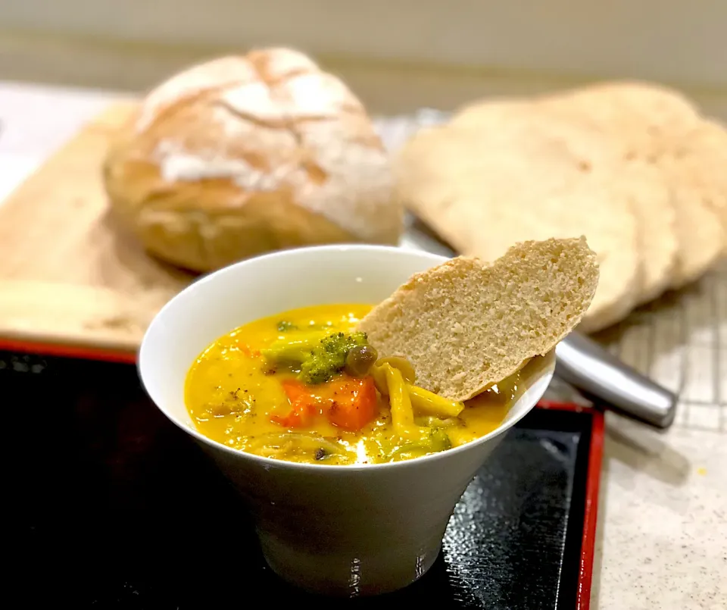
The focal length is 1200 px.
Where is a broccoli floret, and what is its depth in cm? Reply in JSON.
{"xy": [315, 355], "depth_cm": 41.0}
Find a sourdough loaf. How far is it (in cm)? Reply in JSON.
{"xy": [251, 162], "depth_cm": 56.7}
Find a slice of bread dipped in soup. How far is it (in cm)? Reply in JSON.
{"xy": [484, 314], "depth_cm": 40.9}
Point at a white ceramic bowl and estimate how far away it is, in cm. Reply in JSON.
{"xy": [320, 497], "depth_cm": 37.5}
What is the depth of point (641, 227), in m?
0.593
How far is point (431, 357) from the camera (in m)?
0.416
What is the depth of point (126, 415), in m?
0.493
